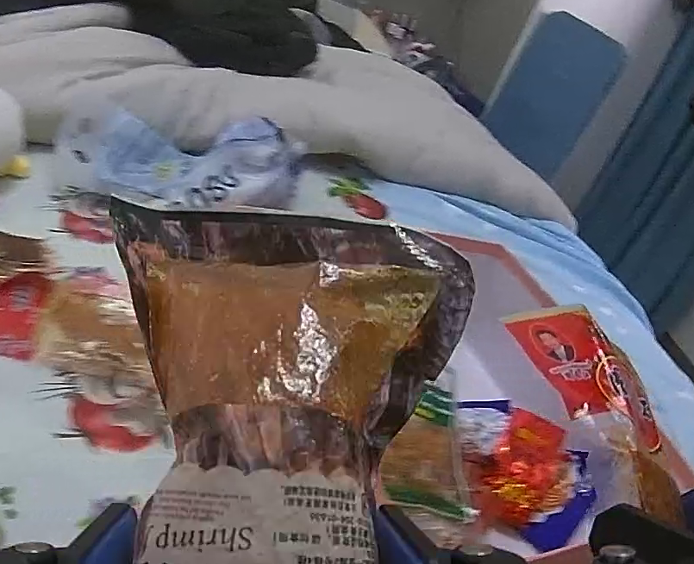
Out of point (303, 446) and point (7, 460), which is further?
point (7, 460)

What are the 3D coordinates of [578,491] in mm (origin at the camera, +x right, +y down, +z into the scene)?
(212, 179, 532)

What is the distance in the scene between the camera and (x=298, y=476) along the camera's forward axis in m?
0.126

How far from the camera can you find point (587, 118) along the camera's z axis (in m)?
1.818

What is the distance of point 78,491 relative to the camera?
1.240ft

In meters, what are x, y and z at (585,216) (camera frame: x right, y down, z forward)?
(1.037, -0.301, 2.660)

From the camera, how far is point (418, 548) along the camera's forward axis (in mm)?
109

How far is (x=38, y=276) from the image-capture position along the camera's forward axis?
1.729 ft

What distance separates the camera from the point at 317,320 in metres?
0.158

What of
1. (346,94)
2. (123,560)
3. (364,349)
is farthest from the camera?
(346,94)

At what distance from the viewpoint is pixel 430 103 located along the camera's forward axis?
3.956ft

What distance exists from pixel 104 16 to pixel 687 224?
2192mm

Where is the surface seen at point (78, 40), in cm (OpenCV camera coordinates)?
(-34.5, -33.5, 77.2)

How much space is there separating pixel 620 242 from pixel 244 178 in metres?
2.209

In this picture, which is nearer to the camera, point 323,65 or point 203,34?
point 203,34

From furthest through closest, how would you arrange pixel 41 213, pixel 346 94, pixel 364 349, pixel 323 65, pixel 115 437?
1. pixel 323 65
2. pixel 346 94
3. pixel 41 213
4. pixel 115 437
5. pixel 364 349

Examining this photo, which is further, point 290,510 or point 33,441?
point 33,441

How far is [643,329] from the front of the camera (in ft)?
3.295

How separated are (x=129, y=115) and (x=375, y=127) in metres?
0.389

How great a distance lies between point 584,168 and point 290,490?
268.4 cm

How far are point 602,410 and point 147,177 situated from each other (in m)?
0.630

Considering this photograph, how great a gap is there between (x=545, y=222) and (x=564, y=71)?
100.2 centimetres

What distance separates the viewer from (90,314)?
51.6 centimetres
